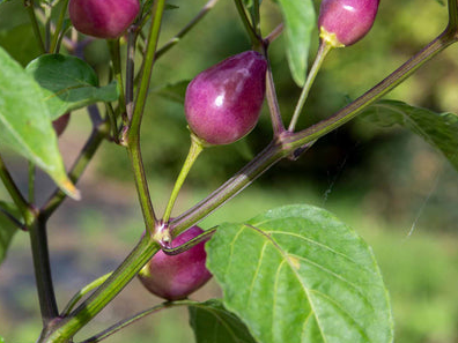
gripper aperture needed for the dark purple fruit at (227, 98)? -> 19 millimetres.
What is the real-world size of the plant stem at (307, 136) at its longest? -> 84 millimetres.
